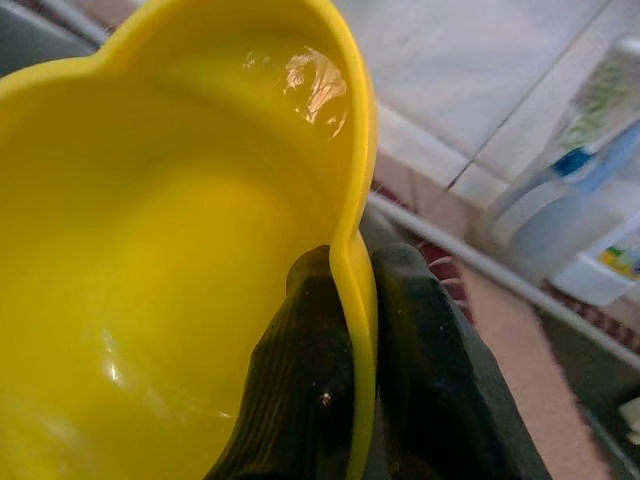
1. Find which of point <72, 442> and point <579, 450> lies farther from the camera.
Comparing point <72, 442> with point <579, 450>, the object at greater depth is point <579, 450>.
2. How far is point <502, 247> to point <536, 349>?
In the real scene, point <502, 247> and point <536, 349> are separated by 0.069 m, point to point.
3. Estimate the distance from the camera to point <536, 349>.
The estimated depth of point <536, 349> from the camera is 0.255 m.
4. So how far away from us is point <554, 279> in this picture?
Seen from the camera, point <554, 279> lies at a depth of 0.325 m.
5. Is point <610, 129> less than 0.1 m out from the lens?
No
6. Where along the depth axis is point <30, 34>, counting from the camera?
By my estimate, point <30, 34> is 0.239 m from the camera.
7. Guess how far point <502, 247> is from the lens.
The camera is separated from point <502, 247> by 0.277 m.
